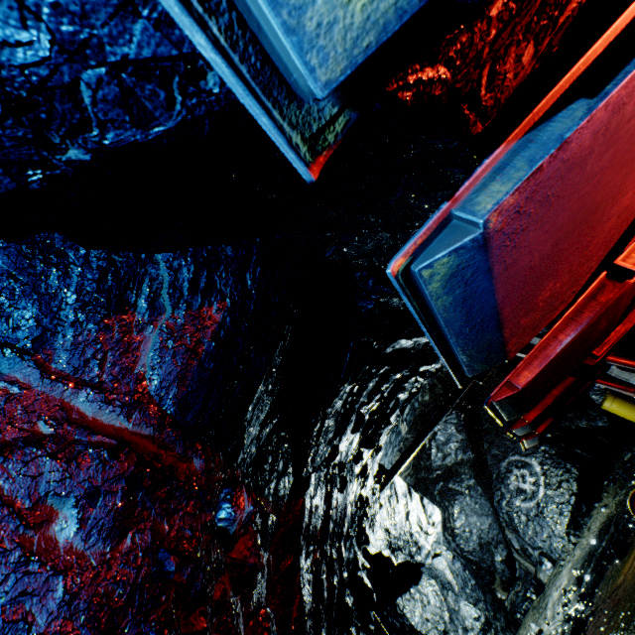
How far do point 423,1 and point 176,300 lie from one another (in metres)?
1.47

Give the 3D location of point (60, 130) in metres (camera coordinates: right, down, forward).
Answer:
(-0.53, -0.38, 0.65)

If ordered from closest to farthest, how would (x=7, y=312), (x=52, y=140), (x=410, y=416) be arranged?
(x=52, y=140)
(x=7, y=312)
(x=410, y=416)

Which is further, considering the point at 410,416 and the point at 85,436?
the point at 410,416

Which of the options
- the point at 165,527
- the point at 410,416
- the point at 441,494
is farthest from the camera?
the point at 441,494

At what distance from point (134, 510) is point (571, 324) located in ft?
13.4

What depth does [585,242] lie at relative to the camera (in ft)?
6.32

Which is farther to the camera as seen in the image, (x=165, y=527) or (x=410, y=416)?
(x=410, y=416)

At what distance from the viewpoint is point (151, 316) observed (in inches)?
61.8

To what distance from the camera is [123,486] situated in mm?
1318

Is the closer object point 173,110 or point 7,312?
point 173,110

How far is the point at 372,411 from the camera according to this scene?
165 inches

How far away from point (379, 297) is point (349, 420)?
152cm

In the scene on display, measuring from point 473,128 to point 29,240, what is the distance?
74.8 inches

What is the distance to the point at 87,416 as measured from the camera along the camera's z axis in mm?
1384

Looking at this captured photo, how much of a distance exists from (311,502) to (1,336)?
2965 mm

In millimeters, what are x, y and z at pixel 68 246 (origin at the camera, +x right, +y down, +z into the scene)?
(-1081, -309, 1381)

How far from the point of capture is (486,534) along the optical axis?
12219 millimetres

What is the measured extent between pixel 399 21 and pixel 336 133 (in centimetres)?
20

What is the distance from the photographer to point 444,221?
136 cm

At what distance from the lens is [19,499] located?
1.12 meters

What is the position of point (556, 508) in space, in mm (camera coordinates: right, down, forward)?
(8414, 6735, 11195)

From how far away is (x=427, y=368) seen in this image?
499cm
